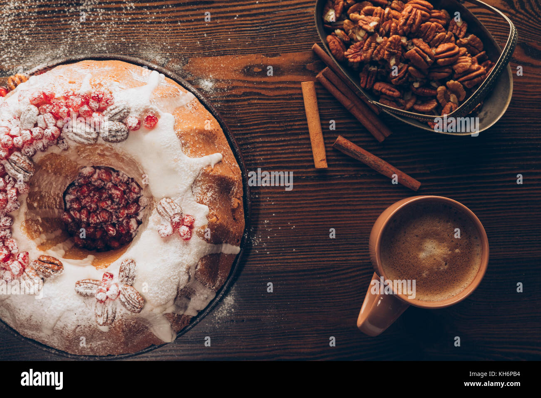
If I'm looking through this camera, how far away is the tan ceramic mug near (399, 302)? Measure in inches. It's about 12 inches away.
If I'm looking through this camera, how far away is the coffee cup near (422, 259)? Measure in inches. It's about 12 inches away.
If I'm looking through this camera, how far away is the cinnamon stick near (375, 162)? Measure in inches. It's about 14 inches away.
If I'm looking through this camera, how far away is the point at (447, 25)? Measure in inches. It's about 12 inches away.
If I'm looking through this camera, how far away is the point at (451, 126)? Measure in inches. It's about 12 inches away.
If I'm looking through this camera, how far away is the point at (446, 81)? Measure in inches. It's about 12 inches away.
